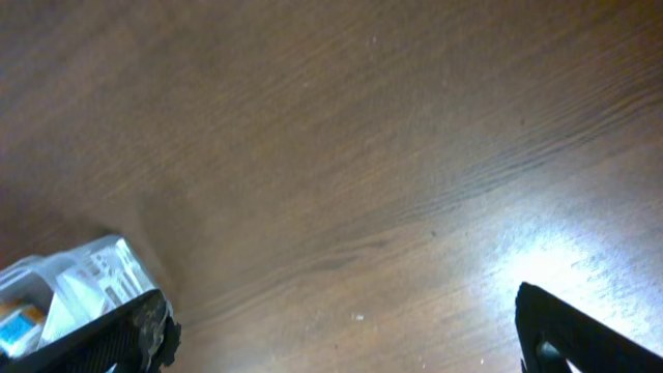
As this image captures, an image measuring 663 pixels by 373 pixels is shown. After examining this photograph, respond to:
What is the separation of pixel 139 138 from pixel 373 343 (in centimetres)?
31.9

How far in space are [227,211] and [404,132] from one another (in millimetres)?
190

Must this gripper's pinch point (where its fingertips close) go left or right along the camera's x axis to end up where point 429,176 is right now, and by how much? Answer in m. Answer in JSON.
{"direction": "right", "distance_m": 0.094}

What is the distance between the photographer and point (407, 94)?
0.30 metres

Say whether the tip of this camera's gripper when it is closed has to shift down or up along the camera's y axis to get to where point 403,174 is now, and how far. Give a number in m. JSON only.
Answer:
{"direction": "up", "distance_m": 0.045}

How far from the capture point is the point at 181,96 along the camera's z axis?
321 millimetres

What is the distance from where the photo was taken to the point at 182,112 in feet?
1.06

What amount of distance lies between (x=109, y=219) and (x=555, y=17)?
464 mm

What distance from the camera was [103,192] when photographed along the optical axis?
350 mm

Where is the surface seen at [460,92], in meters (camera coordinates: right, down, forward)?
(0.116, -0.082, 0.295)

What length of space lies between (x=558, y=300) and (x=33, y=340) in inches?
19.14

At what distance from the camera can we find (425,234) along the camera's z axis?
0.32 meters

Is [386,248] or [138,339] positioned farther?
[386,248]

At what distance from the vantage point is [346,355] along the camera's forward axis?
359 millimetres

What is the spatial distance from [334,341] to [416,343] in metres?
0.09

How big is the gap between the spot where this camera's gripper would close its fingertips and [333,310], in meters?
0.27

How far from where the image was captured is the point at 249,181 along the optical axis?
331 mm

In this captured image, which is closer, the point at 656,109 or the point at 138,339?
the point at 138,339

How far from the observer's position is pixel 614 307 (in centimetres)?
31.9

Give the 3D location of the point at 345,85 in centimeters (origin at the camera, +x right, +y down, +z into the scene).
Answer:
(1.5, -9.0, 30.4)

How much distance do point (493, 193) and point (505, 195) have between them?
0.034 ft

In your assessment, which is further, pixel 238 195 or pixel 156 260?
pixel 156 260

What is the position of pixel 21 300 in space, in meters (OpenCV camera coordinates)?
(-0.356, 0.134, 0.386)

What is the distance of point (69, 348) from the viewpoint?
6.6 cm

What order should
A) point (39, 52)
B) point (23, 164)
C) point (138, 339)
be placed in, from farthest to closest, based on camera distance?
point (23, 164), point (39, 52), point (138, 339)

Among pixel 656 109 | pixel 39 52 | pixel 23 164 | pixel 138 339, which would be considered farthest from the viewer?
pixel 23 164

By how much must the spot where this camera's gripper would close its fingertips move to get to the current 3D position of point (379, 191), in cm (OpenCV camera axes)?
(4.9, -2.9, 22.5)
